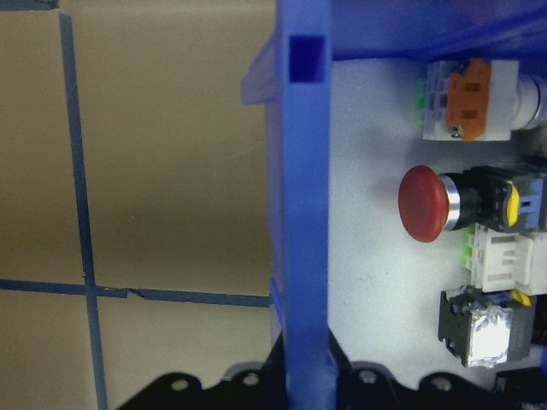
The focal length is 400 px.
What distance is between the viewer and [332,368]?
109mm

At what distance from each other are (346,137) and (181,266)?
0.18 metres

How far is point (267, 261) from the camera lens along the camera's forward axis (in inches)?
13.01

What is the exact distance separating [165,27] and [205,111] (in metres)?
0.07

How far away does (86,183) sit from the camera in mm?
334

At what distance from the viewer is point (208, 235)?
1.086ft

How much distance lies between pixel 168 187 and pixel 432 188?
0.673 ft

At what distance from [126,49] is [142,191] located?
0.11m

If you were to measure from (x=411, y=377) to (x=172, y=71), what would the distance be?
0.964 feet

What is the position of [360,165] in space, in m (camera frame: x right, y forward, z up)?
(0.053, 0.254, 0.025)

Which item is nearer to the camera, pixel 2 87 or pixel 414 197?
pixel 414 197

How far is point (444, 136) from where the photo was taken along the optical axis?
225 millimetres

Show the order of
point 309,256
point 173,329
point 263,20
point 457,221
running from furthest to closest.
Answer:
point 173,329 → point 263,20 → point 457,221 → point 309,256

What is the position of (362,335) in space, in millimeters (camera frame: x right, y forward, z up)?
(61, 281, -93)

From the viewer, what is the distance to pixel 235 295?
34.0 centimetres

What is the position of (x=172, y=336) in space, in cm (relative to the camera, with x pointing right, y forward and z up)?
(-9.4, 35.4, -11.8)

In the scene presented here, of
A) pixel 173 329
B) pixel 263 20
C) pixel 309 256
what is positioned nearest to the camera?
pixel 309 256

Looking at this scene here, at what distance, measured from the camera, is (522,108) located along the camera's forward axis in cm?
22.4

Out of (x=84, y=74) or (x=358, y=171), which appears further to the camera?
(x=84, y=74)

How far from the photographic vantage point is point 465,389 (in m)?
0.10

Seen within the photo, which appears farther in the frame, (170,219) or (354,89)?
(170,219)

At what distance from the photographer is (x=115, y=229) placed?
33.9 cm
